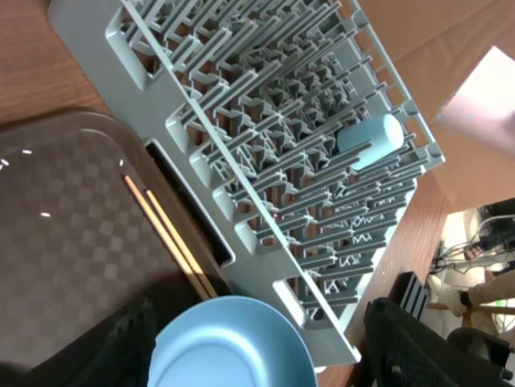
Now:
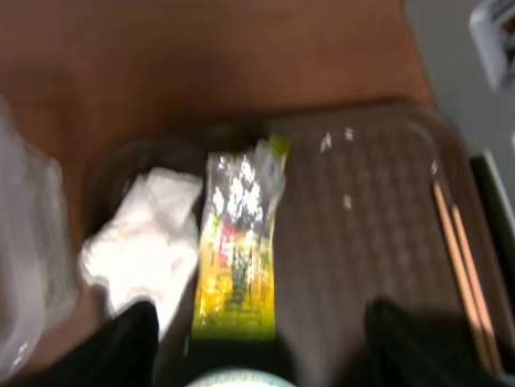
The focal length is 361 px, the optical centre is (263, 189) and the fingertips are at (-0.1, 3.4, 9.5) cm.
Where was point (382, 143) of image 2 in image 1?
[65, 151]
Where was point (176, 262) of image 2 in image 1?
out of view
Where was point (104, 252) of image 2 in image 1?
out of view
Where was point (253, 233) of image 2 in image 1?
out of view
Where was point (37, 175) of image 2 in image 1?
out of view
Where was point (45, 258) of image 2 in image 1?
out of view
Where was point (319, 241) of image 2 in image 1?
[25, 258]
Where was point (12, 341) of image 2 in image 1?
out of view
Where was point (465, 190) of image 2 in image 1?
[151, 173]
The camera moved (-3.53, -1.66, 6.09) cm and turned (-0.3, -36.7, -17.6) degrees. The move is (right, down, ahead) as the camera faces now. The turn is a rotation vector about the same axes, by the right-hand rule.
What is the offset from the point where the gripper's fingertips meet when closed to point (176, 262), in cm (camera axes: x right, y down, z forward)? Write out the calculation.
Same point in image 1: out of view, so can't triangulate
Depth ≈ 23.9 cm
Right of the camera = (x - centre x) × depth / focal length = (176 - 263) × 23.9 / 361 = -5.8 cm
Down from the camera = (y - centre y) × depth / focal length = (262 - 189) × 23.9 / 361 = 4.8 cm
Offset = (right, down, depth) - fingertips = (-5.8, 4.8, 23.9) - (-0.1, 3.4, 9.5) = (-5.7, 1.4, 14.4) cm
Between the fingers? no
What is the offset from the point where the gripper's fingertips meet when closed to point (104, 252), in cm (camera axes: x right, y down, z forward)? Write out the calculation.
Same point in image 1: out of view, so can't triangulate
Depth ≈ 21.9 cm
Right of the camera ≈ -9.8 cm
Down from the camera ≈ 3.9 cm
Offset = (right, down, depth) - fingertips = (-9.8, 3.9, 21.9) - (-0.1, 3.4, 9.5) = (-9.7, 0.5, 12.4) cm
Between the fingers? no
